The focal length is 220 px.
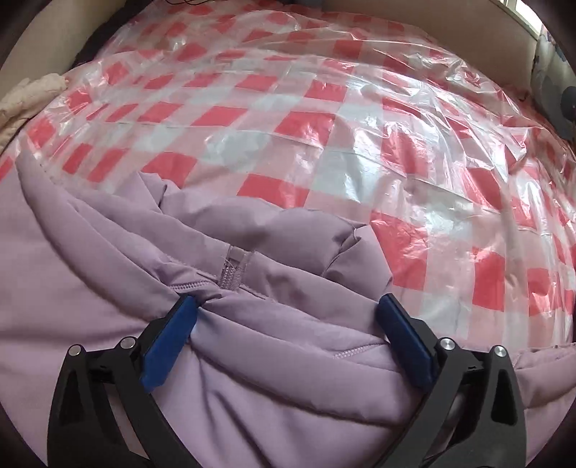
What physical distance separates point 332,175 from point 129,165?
0.688 ft

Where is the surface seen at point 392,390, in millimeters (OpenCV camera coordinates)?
(48, 70, 72)

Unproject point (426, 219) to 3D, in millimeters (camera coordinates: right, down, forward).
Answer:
(115, -11, 154)

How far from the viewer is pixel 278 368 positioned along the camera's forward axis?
0.279 ft

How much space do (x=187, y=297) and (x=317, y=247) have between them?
0.075 m

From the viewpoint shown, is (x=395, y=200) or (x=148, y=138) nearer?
(x=395, y=200)

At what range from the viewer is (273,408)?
0.078 meters

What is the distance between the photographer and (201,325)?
0.327 ft

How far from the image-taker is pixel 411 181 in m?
0.174

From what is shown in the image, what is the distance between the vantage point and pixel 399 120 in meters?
0.221

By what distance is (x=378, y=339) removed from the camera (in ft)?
0.310

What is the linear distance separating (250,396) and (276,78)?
0.366m

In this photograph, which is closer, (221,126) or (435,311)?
(435,311)

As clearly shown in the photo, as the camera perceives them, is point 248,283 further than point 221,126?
No

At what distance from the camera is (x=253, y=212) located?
135mm

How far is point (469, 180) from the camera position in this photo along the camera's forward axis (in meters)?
0.174

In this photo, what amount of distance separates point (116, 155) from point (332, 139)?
25.0 centimetres
